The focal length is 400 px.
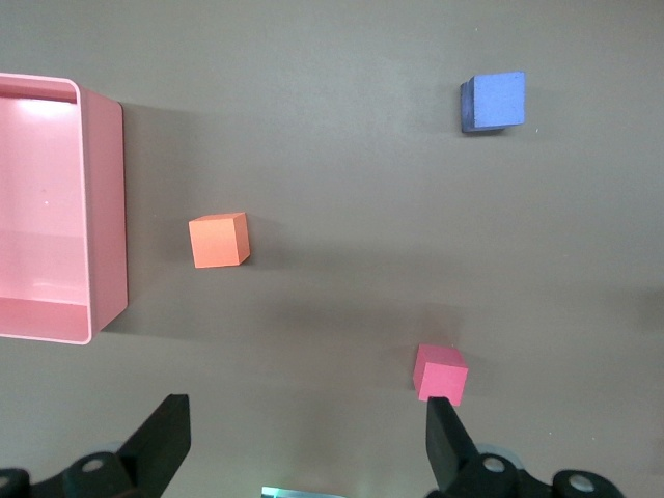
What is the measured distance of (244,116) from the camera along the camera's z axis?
21.36 inches

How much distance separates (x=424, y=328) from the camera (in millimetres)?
598

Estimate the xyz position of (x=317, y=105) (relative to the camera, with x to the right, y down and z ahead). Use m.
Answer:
(-0.023, -0.198, 0.535)

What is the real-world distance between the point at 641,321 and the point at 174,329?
27.33 inches

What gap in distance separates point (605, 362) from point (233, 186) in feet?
1.986

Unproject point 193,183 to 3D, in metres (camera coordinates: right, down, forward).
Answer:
(-0.200, -0.099, 0.566)

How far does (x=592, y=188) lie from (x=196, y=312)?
23.33 inches

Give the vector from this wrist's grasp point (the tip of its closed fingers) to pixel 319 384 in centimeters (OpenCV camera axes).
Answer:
(-1.5, 14.2, 46.1)

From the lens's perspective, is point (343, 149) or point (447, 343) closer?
point (343, 149)

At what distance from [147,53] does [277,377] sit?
49.5 centimetres

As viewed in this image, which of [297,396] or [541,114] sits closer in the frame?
[541,114]

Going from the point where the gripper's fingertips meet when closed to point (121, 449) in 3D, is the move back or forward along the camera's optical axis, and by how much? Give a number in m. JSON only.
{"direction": "back", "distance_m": 0.050}

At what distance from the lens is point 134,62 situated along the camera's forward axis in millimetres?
534

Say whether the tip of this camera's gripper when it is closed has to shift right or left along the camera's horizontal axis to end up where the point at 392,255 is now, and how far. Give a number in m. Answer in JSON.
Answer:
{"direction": "right", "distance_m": 0.092}

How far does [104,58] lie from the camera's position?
0.534m

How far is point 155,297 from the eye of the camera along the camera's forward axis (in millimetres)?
607

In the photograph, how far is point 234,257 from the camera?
526 mm

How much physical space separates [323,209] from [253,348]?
240mm

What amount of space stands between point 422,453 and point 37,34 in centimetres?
82.3

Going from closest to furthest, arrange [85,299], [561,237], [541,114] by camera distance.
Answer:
[541,114], [561,237], [85,299]

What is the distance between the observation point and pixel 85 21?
52.5 cm

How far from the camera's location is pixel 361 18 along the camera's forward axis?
50.9 cm

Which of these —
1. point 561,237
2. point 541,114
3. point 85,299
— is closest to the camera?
point 541,114

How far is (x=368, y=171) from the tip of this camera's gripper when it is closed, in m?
0.428

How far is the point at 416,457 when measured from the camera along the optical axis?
25.46 inches

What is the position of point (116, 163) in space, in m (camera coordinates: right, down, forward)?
(-0.298, -0.123, 0.544)
